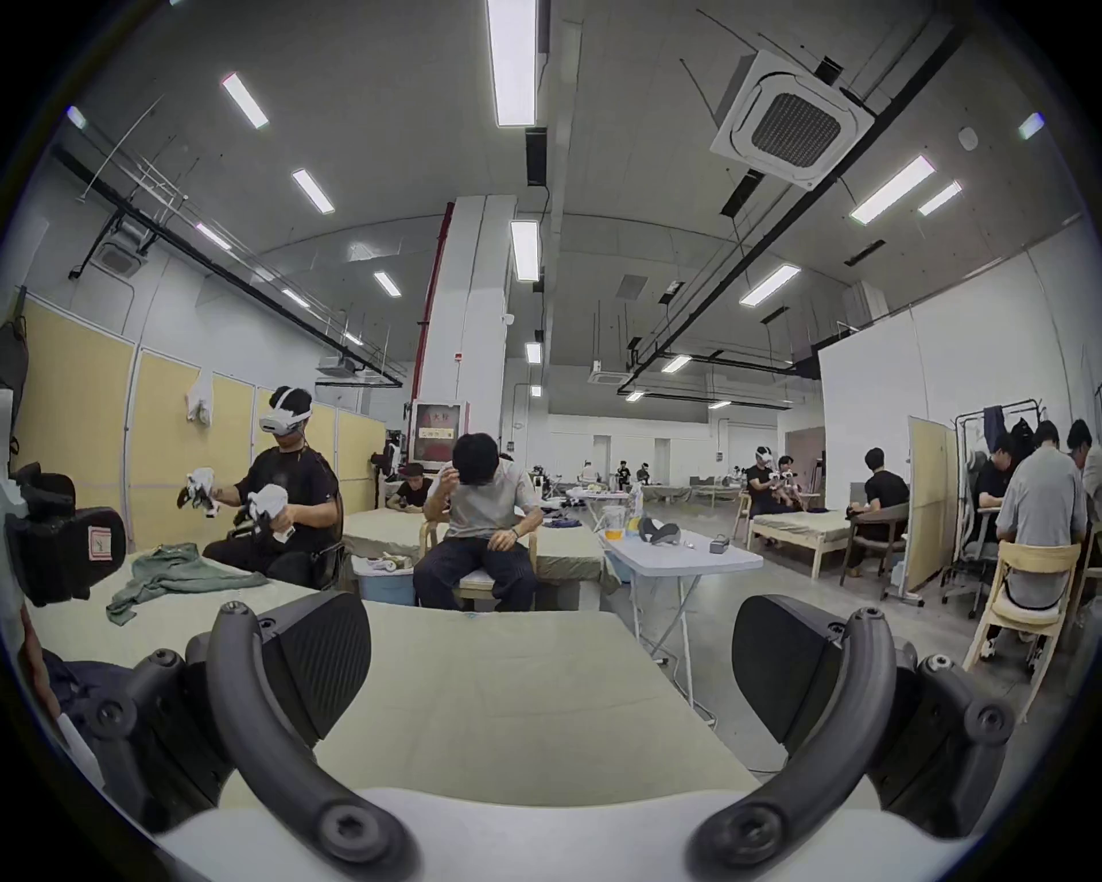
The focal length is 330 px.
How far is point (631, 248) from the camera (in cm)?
553.9
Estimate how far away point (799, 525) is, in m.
2.677
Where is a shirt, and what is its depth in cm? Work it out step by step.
Location: (480, 510)
Opposite edges: (449, 527), (529, 480)
Size in pixels = √((529 - 449)² + (527 - 480)²) = 93 px
Real size ≈ 47.6 cm
Depth = focal length · real size / size in pixels = 330 · 47.6 / 93 = 168.9 cm
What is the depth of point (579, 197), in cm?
440.2
